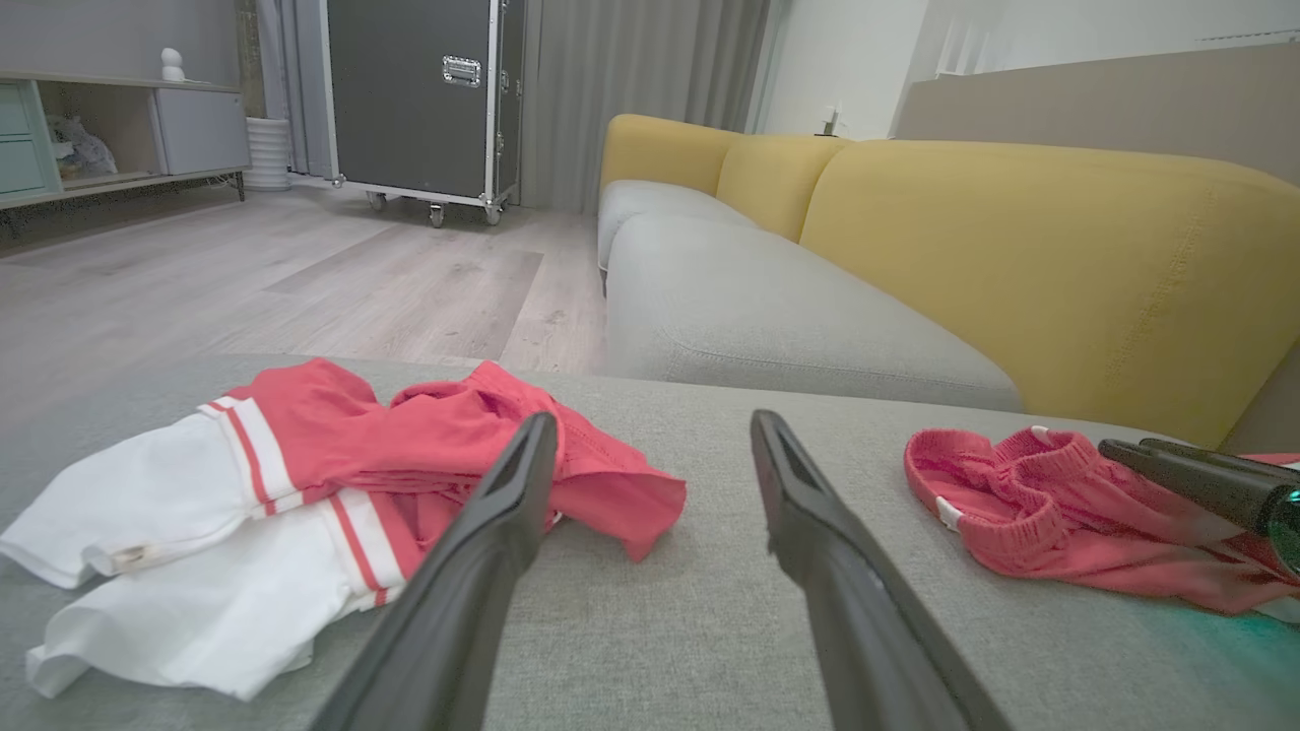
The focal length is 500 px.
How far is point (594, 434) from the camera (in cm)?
26.2
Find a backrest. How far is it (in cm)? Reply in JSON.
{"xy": [1099, 262], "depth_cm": 66.9}
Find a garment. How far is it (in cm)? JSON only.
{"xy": [1058, 516], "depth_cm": 24.8}
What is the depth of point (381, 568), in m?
0.182
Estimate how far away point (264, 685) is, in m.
0.158
